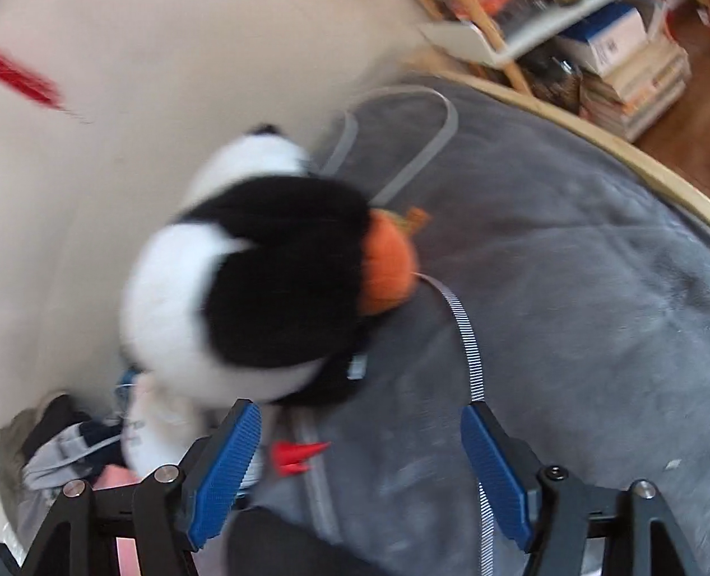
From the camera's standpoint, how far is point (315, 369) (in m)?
0.255

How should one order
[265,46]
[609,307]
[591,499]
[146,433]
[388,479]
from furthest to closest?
[265,46]
[146,433]
[388,479]
[609,307]
[591,499]

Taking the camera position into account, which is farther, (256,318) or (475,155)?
(475,155)

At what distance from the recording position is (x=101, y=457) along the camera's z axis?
544 millimetres

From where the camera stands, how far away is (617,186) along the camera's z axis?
21.5 cm

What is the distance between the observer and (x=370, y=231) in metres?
0.233

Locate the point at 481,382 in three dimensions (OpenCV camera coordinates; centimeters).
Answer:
(8.8, 6.5, 22.4)

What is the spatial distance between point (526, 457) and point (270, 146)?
1.002 feet

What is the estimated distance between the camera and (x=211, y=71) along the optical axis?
45.5cm

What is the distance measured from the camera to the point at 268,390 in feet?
0.786

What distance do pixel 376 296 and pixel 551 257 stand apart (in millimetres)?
140

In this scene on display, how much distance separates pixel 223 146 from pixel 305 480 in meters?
0.542

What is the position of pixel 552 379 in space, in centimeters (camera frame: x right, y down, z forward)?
(12.5, 5.6, 18.8)

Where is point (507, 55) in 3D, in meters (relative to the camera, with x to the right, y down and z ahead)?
(0.232, -0.367, 0.409)

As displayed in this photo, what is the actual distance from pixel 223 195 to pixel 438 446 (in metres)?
0.233

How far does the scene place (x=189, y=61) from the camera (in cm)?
43.1

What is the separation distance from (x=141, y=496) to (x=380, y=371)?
24.7 centimetres

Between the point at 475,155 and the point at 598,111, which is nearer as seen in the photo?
the point at 475,155

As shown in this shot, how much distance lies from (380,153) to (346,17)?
0.276 metres

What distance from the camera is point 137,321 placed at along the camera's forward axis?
0.214 m

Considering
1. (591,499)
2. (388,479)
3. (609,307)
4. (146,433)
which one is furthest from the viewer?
(146,433)

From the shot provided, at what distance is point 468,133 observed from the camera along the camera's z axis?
0.348 metres

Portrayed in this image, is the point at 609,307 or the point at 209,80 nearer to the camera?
the point at 609,307
